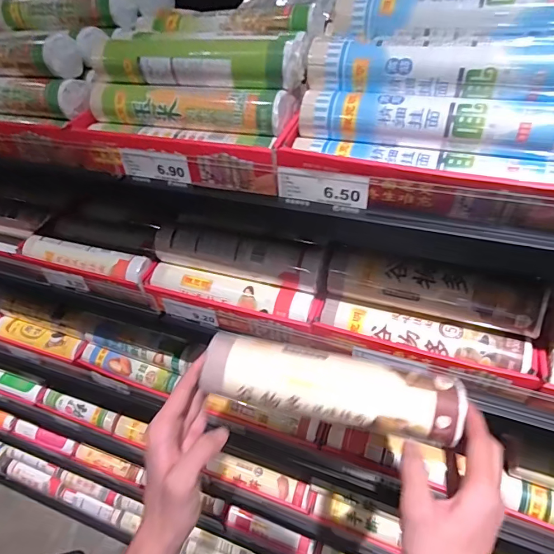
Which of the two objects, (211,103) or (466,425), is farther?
(211,103)

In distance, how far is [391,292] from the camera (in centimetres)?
48.6

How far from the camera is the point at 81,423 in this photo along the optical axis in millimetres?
1071

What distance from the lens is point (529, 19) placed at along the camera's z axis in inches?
14.62

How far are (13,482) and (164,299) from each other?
4.696 feet

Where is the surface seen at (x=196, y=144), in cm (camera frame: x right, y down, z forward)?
(-8.4, -13.9, 41.5)

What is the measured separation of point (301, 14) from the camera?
0.446 meters

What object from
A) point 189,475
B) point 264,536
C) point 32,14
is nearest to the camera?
point 189,475

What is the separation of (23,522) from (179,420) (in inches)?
65.68

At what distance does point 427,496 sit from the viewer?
0.297 m

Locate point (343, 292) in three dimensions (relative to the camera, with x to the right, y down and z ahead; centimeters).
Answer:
(8.5, 2.1, 51.3)

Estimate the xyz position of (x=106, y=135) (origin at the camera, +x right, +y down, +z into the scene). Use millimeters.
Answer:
(-194, -160, 452)

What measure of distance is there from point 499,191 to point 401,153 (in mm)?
92

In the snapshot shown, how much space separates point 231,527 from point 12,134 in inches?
41.47

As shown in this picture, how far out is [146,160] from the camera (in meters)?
0.449

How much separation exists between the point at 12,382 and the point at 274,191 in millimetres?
1130

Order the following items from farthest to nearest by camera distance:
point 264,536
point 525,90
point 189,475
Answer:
point 264,536 > point 525,90 > point 189,475

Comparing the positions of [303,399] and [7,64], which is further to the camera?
[7,64]

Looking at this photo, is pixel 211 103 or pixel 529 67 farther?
pixel 211 103

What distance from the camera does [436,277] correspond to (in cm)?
46.6

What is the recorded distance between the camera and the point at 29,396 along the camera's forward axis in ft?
3.700

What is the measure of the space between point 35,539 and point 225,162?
5.727 feet

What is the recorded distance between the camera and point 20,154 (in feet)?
1.744
